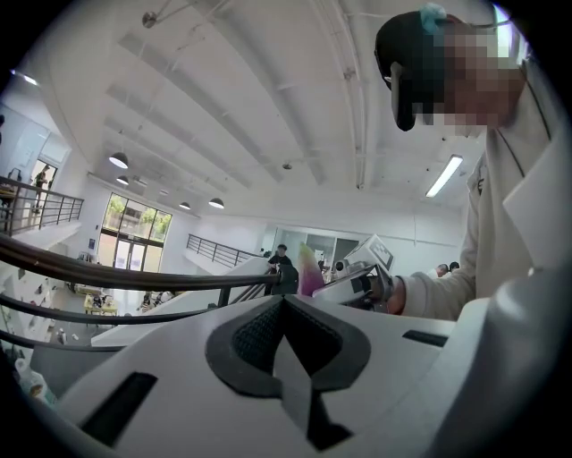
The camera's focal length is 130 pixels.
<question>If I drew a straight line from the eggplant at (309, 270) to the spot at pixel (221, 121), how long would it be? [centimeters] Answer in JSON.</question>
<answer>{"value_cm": 326}</answer>
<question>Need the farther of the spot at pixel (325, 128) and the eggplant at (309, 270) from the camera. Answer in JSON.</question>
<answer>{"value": "spot at pixel (325, 128)"}</answer>
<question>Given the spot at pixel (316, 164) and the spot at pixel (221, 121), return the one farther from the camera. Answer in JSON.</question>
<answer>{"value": "spot at pixel (316, 164)"}</answer>
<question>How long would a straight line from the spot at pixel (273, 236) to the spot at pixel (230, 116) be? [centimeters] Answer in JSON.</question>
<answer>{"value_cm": 397}</answer>
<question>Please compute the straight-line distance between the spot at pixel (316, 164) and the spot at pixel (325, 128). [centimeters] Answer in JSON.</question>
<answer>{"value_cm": 102}</answer>
